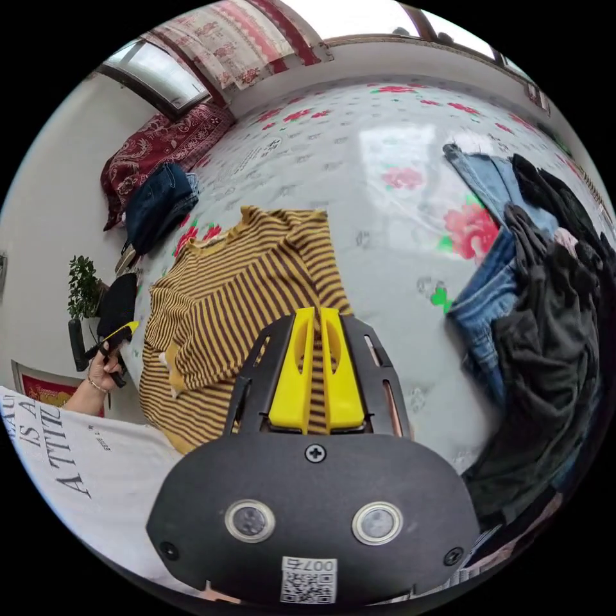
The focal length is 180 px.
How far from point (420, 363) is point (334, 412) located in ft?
0.584

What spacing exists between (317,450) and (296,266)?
0.250m

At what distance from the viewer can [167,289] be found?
444mm

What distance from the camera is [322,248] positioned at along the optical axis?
0.256 m

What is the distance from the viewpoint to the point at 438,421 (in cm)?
16.0

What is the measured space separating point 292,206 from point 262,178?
0.216m

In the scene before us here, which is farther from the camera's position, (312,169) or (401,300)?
(312,169)

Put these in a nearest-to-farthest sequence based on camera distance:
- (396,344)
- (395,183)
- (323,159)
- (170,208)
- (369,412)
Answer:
(369,412) → (396,344) → (395,183) → (323,159) → (170,208)

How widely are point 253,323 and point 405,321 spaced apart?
0.723 feet

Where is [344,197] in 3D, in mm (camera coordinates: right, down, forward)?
(64, -216, 290)

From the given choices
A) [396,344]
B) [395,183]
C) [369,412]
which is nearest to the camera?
[369,412]

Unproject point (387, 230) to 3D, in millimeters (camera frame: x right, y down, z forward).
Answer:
(120, -129, 244)

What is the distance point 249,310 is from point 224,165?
2.650ft

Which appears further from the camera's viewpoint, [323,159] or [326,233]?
[323,159]

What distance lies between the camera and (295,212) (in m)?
0.310

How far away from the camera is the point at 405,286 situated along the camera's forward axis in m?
0.216

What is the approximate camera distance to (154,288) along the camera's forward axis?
463mm

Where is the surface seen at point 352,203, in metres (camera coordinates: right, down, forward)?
(0.076, -0.195, 0.279)

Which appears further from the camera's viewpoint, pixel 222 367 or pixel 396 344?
pixel 222 367

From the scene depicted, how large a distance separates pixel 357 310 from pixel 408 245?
123mm

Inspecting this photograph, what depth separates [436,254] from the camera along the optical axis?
0.208 m

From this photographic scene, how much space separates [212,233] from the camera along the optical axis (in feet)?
1.423

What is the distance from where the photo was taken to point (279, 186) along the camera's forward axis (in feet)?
1.221
